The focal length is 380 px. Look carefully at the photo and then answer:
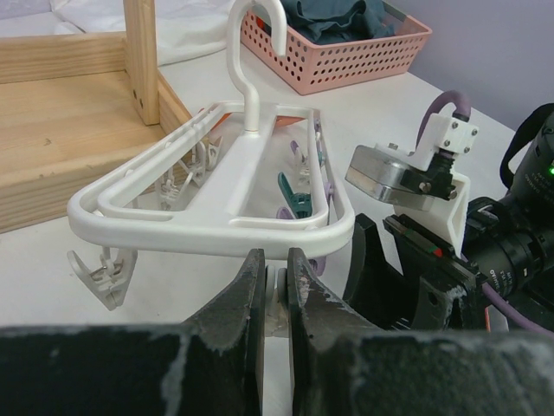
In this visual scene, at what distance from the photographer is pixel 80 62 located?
472mm

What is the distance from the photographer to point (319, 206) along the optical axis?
0.587 ft

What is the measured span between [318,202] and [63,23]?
1.837 feet

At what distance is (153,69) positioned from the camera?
0.397m

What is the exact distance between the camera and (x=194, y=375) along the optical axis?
0.032 meters

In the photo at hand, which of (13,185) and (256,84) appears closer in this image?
(13,185)

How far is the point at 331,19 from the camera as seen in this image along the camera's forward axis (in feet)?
1.923

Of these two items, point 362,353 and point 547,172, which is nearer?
point 362,353

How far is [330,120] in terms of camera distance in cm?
54.3

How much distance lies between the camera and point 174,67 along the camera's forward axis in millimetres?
555

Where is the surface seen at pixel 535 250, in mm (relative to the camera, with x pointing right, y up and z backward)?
(161, -27, -227)

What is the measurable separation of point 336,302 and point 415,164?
121 mm

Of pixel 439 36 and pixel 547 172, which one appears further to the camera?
pixel 439 36

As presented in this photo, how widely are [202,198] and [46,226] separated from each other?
233 mm

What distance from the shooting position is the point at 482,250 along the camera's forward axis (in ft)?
0.746

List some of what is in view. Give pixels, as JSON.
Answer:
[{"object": "hanger", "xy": [214, 212]}]

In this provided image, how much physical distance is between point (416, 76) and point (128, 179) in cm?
71.2

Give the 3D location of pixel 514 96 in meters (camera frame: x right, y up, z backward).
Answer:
(0.431, 0.202, -0.665)
